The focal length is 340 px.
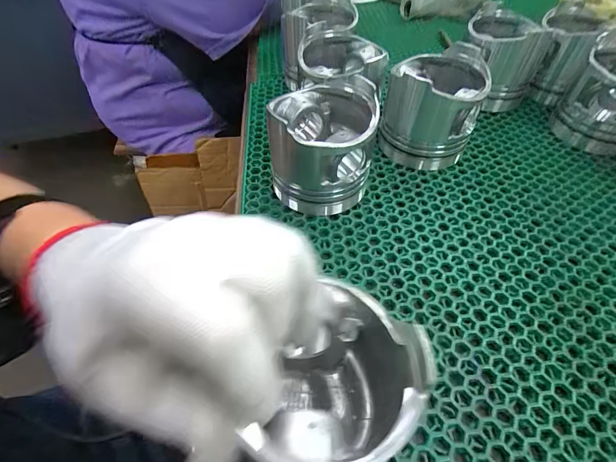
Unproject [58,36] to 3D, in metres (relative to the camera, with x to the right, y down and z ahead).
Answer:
(-0.688, -0.537, 0.938)

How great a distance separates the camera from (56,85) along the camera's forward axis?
104.1 centimetres

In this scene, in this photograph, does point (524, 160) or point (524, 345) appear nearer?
point (524, 345)

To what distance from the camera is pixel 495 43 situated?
0.368 m

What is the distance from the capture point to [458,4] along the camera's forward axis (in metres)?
0.592

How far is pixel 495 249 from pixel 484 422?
136mm

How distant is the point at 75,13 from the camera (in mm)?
614

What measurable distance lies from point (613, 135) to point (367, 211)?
0.914 feet

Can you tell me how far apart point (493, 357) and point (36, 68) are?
1321 mm

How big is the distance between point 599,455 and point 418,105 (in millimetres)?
275

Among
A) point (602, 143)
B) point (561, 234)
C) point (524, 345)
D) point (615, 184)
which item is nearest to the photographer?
point (524, 345)

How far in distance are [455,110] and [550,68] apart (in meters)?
0.206

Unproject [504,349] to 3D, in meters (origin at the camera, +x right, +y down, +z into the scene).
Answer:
(0.132, 0.079, 0.228)

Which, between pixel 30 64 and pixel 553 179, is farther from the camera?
pixel 30 64

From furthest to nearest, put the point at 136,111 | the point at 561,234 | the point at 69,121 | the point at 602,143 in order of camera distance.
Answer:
the point at 69,121 > the point at 136,111 > the point at 602,143 > the point at 561,234

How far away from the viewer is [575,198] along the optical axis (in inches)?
12.59

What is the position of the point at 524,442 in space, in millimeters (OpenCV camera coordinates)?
(123, 120, 194)

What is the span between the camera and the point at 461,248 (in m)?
0.282

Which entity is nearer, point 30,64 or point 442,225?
point 442,225

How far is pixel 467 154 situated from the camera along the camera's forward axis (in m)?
0.360

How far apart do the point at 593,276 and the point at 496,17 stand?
315mm

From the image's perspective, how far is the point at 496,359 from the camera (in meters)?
0.223

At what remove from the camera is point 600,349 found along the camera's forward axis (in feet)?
0.746
